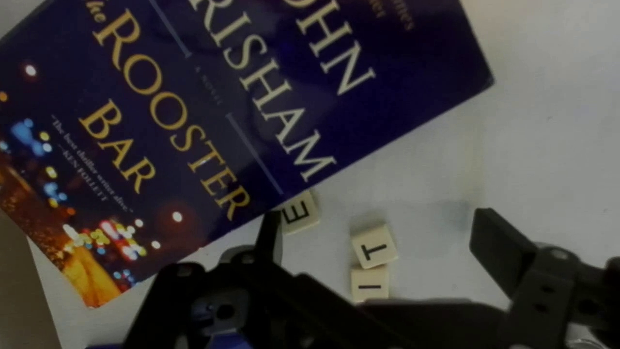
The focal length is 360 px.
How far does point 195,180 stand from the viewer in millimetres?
139

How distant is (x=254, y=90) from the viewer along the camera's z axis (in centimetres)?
12.6

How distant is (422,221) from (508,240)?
1.59 inches

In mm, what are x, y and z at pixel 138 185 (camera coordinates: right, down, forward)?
(-69, 3, 141)

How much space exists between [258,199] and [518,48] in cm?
11.8

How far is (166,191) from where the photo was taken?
14.1 centimetres

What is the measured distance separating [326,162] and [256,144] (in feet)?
0.09

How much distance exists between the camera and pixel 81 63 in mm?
127

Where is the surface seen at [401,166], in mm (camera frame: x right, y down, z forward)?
(39, -5, 158)

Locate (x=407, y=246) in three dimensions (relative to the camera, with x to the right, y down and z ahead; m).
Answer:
(0.045, 0.033, 0.170)

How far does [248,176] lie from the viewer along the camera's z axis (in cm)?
13.6

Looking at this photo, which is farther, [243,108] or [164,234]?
[164,234]

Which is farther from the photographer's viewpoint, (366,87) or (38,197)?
(38,197)

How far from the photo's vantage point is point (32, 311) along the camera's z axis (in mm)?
208

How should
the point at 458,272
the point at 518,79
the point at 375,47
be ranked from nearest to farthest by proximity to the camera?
the point at 375,47 → the point at 518,79 → the point at 458,272

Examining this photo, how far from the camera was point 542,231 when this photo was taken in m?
0.16

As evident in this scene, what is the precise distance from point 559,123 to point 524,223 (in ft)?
0.15

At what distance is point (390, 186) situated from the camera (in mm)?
161

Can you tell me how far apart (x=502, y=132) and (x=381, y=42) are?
0.233 feet

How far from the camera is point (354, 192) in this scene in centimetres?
16.4

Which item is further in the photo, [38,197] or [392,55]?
[38,197]

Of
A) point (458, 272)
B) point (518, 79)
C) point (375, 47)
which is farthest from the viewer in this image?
point (458, 272)

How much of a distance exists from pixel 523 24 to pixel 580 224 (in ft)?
0.30
